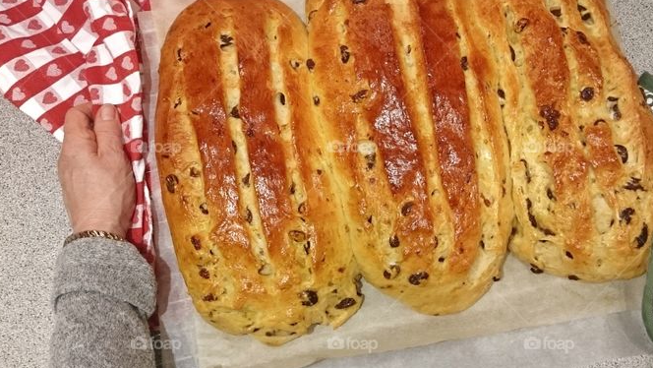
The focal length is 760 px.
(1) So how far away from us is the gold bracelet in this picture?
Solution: 650 mm
